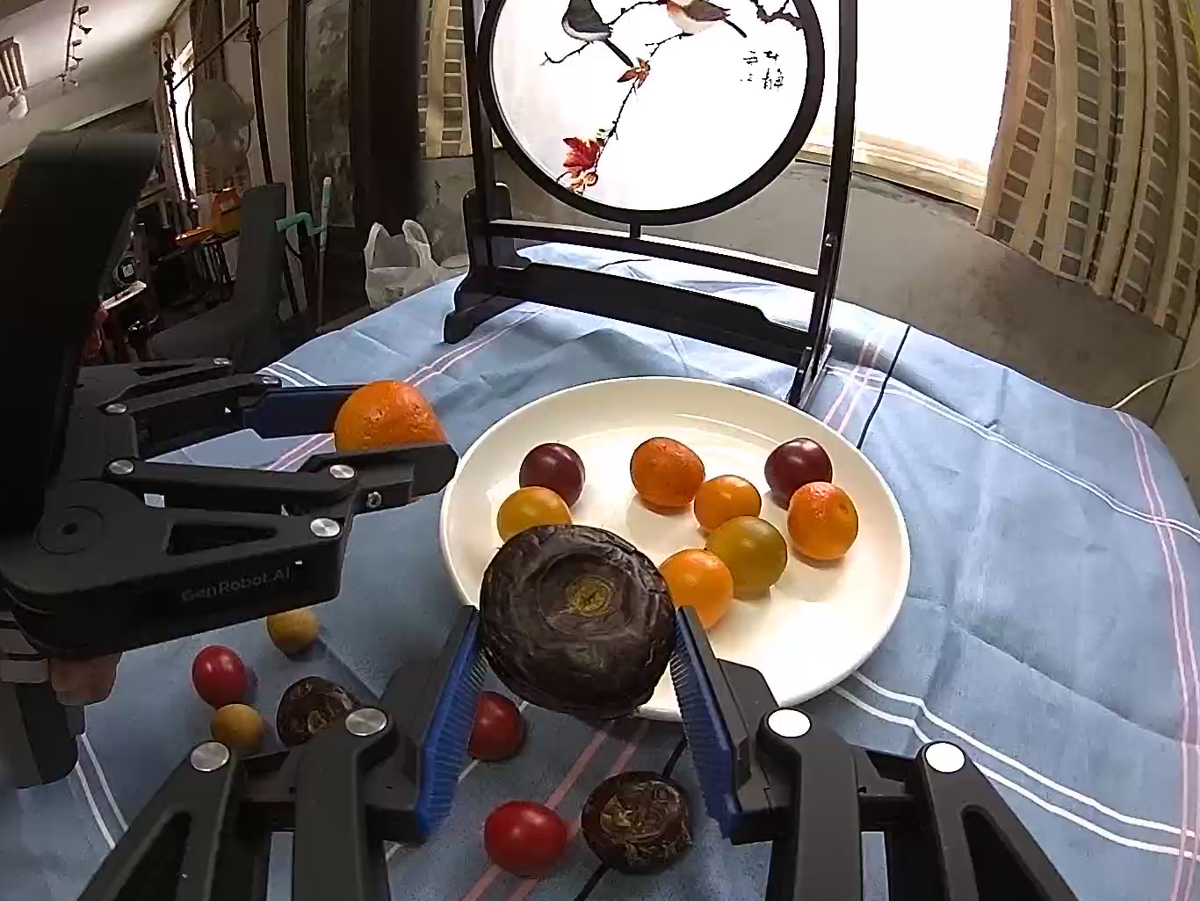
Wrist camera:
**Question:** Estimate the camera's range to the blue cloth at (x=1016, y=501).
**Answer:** 31.3 cm.

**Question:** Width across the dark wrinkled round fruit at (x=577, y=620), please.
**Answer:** 4.3 cm.

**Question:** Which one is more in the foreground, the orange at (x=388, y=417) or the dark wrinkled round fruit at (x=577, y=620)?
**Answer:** The dark wrinkled round fruit.

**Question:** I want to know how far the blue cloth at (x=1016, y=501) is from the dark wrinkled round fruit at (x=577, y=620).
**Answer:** 39.1 cm.

